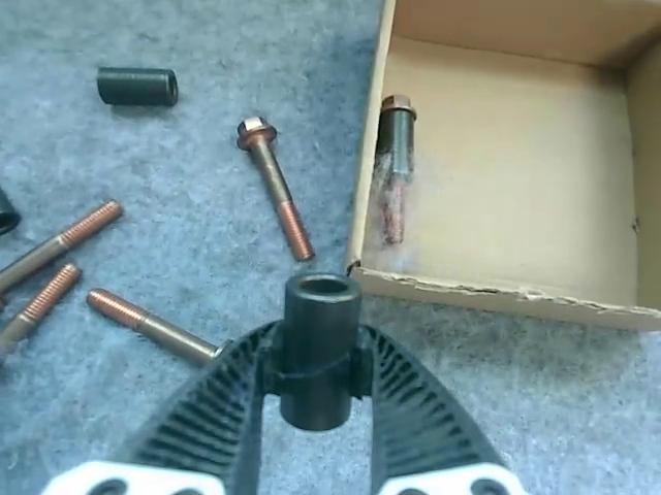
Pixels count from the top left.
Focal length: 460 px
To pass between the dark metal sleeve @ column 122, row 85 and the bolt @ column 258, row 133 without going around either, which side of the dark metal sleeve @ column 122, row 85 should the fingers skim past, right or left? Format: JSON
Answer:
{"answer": "right"}
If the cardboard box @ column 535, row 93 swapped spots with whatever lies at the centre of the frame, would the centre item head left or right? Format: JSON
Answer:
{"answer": "right"}
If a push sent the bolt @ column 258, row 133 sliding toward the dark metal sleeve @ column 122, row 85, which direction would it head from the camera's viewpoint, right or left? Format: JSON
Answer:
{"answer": "left"}
